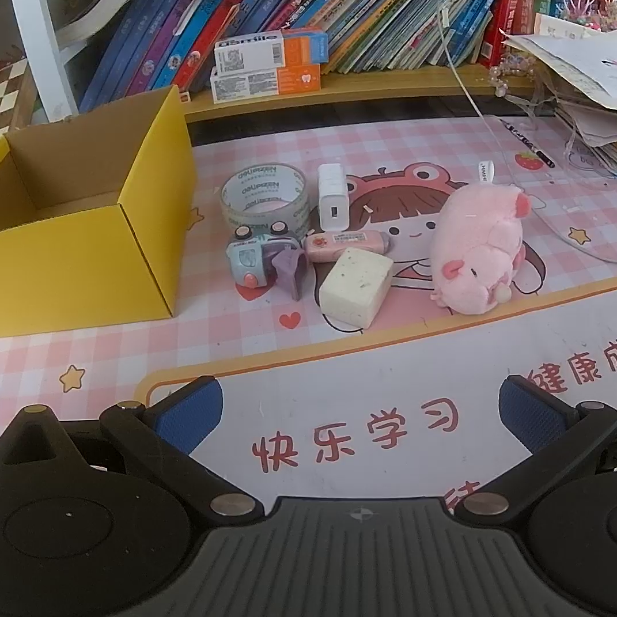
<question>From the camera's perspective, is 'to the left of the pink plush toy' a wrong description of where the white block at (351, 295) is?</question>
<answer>no</answer>
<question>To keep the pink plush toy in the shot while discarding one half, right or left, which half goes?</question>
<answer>left</answer>
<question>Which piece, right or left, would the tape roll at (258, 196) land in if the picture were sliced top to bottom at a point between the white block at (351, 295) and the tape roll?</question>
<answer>left</answer>
